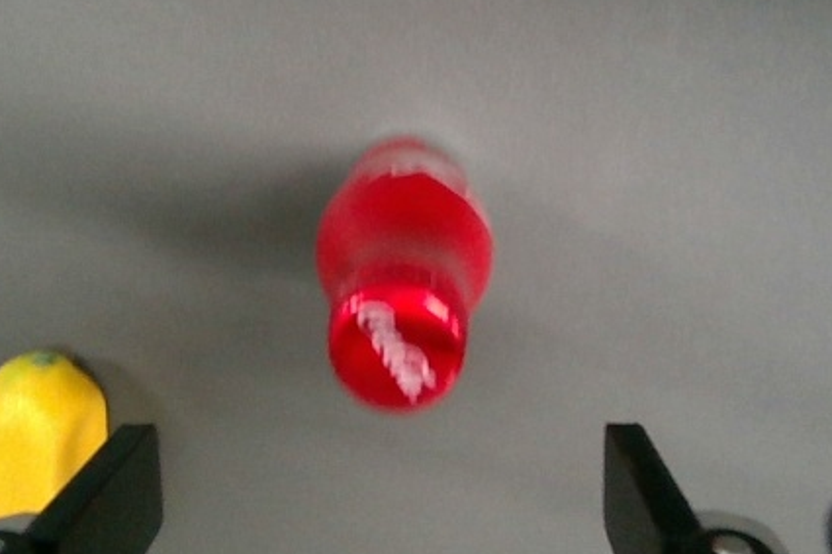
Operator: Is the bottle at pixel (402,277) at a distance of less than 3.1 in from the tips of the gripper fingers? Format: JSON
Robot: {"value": true}
